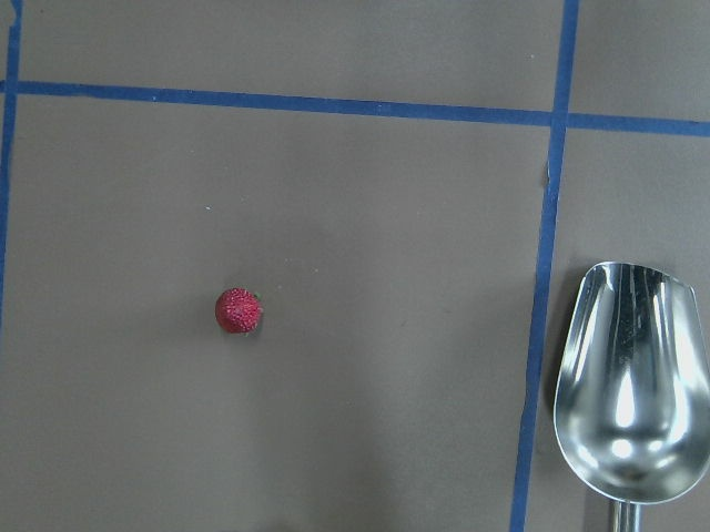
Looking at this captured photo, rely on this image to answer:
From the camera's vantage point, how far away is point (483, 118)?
35.4 cm

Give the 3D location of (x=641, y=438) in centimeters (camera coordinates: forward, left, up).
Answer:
(33.6, -18.7, -11.4)

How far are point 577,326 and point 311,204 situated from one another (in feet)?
0.658

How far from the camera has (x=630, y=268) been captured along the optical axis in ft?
1.127

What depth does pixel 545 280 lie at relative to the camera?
1.162 feet

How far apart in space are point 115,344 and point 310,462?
168 mm

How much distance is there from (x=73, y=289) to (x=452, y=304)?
280 millimetres

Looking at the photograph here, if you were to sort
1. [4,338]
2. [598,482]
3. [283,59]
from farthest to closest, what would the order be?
1. [4,338]
2. [283,59]
3. [598,482]

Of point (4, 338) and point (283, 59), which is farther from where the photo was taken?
point (4, 338)

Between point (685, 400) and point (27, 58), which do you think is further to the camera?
point (27, 58)

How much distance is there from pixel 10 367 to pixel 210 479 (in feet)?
0.575

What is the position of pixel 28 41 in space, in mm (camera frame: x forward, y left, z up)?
(380, 244, 166)

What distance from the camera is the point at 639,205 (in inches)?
13.67

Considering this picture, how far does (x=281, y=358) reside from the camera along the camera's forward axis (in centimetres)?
37.2

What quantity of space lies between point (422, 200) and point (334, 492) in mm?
220

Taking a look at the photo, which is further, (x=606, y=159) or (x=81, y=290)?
(x=81, y=290)

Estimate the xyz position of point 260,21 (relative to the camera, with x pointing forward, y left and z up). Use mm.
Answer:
(365, 69, 173)

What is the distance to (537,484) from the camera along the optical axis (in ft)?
1.177

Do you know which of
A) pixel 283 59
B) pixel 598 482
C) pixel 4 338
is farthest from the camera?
pixel 4 338

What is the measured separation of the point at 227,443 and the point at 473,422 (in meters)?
0.178

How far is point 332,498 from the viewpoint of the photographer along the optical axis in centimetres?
37.1

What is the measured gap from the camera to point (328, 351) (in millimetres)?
369

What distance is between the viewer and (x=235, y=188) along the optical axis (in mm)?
371
